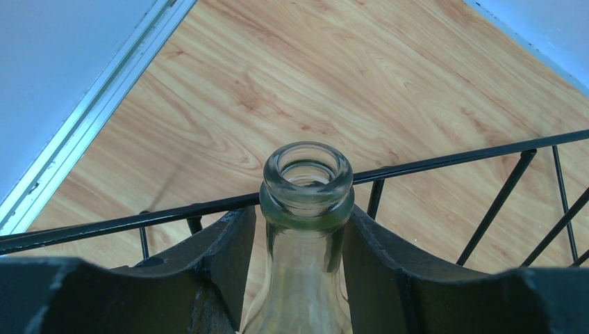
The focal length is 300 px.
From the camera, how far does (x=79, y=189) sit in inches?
11.66

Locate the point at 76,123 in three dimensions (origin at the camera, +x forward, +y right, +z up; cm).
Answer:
(32.1, -24.2, 5.0)

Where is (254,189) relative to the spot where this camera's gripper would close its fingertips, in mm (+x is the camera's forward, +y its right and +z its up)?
(178, -48, -4)

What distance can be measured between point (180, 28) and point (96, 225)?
28.3cm

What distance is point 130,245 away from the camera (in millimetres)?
301

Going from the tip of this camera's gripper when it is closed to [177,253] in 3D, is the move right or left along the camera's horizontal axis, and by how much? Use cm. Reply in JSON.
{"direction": "left", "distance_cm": 3.2}

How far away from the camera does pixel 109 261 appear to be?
29.6 cm

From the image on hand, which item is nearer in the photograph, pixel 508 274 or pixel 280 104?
pixel 508 274

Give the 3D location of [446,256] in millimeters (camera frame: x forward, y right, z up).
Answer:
(364, 179, -106)

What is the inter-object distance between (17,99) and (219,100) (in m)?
0.176

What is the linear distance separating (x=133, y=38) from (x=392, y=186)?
1.120 feet

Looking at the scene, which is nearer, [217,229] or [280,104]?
[217,229]

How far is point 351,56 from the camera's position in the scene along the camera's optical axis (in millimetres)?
361

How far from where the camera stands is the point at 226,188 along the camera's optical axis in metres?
0.322

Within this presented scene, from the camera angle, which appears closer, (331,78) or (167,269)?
(167,269)

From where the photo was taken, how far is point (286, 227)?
0.100 metres

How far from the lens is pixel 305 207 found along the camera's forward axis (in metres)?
0.095

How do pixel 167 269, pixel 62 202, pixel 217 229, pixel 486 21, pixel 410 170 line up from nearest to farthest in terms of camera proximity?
1. pixel 167 269
2. pixel 217 229
3. pixel 410 170
4. pixel 62 202
5. pixel 486 21

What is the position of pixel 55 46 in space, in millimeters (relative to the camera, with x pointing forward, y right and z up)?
(266, -220, 110)

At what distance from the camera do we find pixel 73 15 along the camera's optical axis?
0.264 meters

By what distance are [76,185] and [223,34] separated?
8.62 inches

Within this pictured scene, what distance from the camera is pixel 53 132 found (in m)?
0.324

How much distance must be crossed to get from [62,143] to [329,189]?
1.133ft

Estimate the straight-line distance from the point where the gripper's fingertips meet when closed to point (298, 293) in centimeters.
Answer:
4.3

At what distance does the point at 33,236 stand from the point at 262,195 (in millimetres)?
85

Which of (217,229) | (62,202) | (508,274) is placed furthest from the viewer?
(62,202)

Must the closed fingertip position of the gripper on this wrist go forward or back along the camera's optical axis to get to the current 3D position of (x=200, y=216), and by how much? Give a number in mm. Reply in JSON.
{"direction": "back", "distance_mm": 25}
